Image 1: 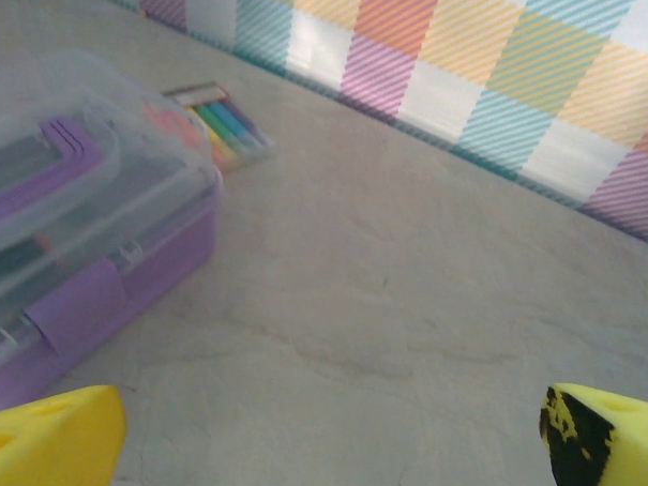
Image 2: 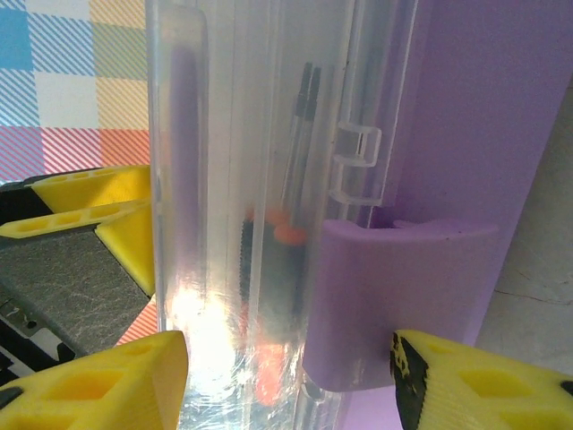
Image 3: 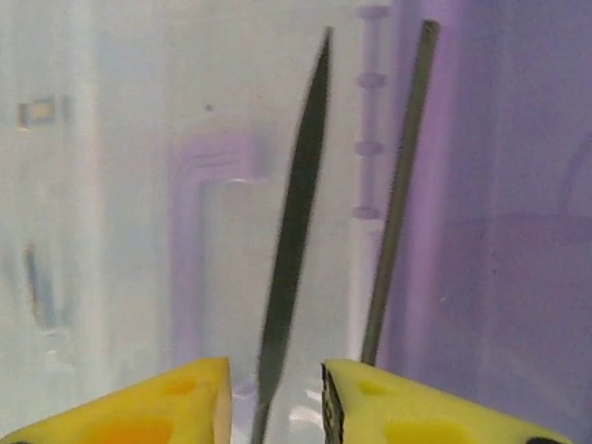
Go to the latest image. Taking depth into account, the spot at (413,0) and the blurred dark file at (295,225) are 10.0 centimetres apart.
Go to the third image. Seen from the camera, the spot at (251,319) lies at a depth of 24.5 centimetres.
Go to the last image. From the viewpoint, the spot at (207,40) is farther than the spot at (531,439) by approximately 16.6 centimetres.
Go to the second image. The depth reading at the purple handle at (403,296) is 9.3 centimetres.
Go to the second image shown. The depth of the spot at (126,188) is 19.4 centimetres.
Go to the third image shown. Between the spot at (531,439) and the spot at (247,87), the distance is 18.5 centimetres.
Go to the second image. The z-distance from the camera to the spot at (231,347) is 12.2 centimetres.
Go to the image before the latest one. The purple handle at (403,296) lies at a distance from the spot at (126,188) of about 15.9 centimetres.
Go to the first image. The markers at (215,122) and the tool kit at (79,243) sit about 26.3 centimetres from each other.
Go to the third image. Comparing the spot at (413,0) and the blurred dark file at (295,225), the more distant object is the spot at (413,0).
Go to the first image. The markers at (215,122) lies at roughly 45.9 centimetres from the camera.
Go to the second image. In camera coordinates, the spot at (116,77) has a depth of 61.4 centimetres.
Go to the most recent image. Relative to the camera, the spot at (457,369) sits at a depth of 19.5 centimetres.
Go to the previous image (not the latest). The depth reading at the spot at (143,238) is 13.0 centimetres.
